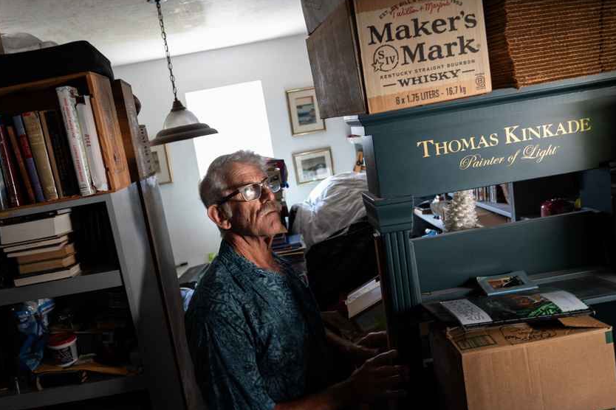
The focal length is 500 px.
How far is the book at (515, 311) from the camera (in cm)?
114.9
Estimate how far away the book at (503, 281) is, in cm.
126.4
